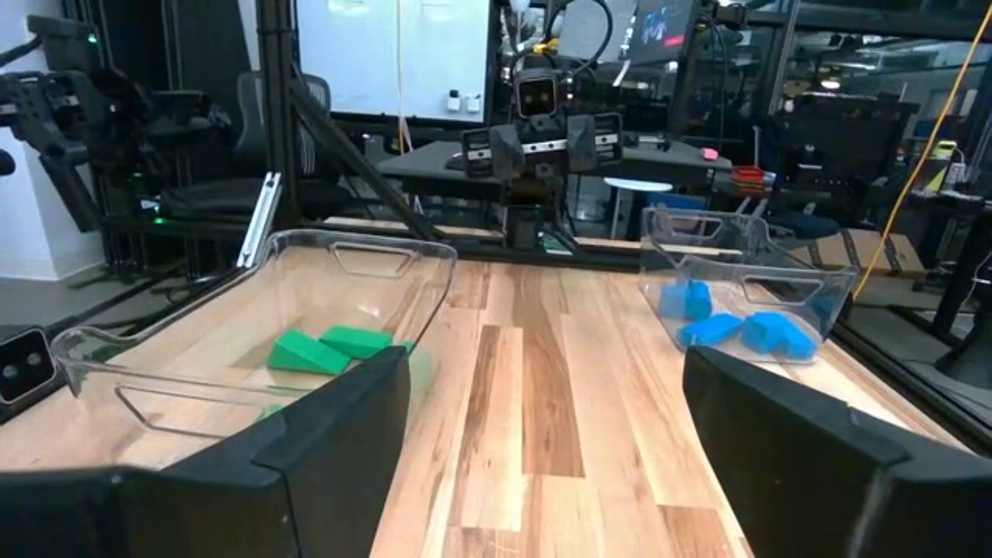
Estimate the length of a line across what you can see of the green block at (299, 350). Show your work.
Physical span ≈ 6.0 cm
Opposite edges: (273, 348), (346, 355)
Span in pixels = sqrt((346 - 273)^2 + (355 - 348)^2) = 73 px
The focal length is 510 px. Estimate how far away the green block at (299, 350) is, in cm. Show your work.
Depth = focal length * physical span / span in pixels = 510 * 6.0 / 73 = 41.9 cm
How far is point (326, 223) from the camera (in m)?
0.85
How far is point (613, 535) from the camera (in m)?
0.30
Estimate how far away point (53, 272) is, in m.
2.56
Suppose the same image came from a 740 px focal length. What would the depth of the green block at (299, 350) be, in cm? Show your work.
Depth = focal length * physical span / span in pixels = 740 * 6.0 / 73 = 60.8 cm
